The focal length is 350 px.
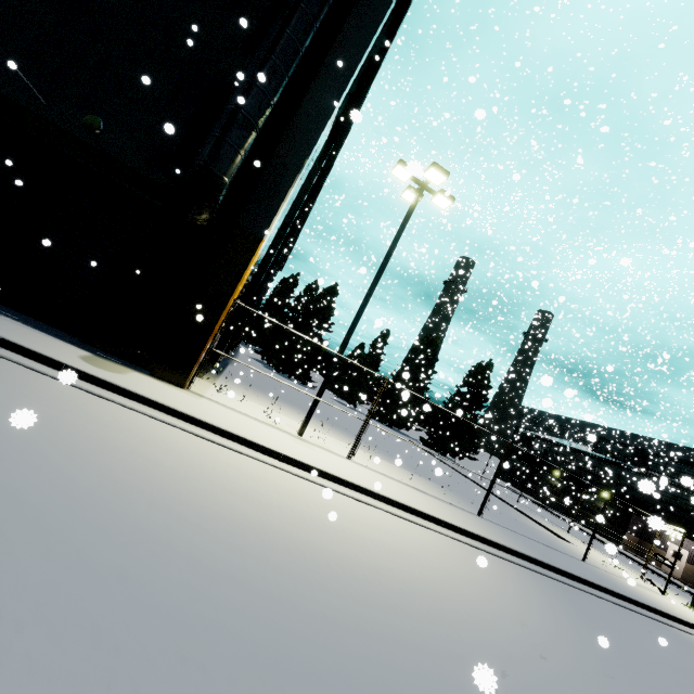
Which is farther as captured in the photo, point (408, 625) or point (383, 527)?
point (383, 527)

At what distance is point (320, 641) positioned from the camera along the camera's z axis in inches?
138

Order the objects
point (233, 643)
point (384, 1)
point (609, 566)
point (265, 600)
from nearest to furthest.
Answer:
1. point (233, 643)
2. point (265, 600)
3. point (384, 1)
4. point (609, 566)

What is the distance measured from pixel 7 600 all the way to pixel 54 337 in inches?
323

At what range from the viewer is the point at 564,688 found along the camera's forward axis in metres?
4.82

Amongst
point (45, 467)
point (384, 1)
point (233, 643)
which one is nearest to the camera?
point (233, 643)

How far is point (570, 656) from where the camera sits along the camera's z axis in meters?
5.88

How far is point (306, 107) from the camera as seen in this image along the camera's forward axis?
34.9ft

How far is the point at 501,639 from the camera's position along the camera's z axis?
5316 millimetres

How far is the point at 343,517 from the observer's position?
7031mm

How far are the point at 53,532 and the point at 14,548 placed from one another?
34 cm

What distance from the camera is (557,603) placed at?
8.32m

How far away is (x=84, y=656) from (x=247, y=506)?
10.6 feet

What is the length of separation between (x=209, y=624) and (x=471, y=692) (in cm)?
301

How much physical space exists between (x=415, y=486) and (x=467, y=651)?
8213 millimetres

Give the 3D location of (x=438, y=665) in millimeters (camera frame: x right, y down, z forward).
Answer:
(1057, 3672, 4004)

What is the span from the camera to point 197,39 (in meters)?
10.2

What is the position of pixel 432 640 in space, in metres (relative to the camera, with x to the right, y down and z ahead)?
(1.08, 3.73, 4.41)

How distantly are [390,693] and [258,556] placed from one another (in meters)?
1.98

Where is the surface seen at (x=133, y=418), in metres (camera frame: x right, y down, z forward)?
(-4.20, 1.40, 6.83)

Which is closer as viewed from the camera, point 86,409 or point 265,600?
point 265,600

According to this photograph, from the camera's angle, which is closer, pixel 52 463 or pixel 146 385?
pixel 52 463

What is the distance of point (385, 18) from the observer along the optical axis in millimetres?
11805
